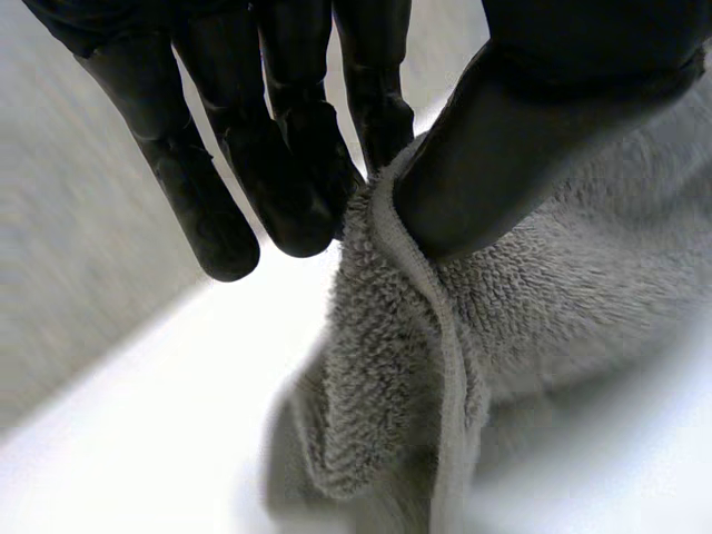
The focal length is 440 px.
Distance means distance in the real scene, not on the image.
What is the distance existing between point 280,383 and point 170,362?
0.587 ft

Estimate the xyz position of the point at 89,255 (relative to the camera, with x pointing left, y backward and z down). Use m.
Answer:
(0.349, -0.565, -0.020)

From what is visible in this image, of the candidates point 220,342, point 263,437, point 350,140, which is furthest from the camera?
point 350,140

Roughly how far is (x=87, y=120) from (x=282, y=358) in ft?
1.322

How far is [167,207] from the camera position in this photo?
615mm

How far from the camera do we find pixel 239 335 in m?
0.488

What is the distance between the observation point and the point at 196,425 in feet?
1.276

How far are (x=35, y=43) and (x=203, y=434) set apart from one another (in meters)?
0.493

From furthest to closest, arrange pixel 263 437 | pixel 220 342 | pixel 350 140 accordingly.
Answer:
pixel 350 140, pixel 220 342, pixel 263 437

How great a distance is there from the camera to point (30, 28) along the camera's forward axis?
1.655 ft

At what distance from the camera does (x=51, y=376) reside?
0.557 metres

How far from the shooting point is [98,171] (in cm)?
56.0

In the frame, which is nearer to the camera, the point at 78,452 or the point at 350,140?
the point at 78,452

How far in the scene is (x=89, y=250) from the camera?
1.853 ft

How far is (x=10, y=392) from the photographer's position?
53.3 cm

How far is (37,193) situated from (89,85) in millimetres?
150

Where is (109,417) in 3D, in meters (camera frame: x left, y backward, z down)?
(0.263, -0.460, 0.156)

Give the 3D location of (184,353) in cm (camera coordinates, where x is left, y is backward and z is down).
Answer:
(20.1, -50.5, 9.6)

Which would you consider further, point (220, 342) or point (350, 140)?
point (350, 140)

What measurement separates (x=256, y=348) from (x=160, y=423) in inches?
4.41

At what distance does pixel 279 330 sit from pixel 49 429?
298 mm

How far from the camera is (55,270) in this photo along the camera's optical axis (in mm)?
545
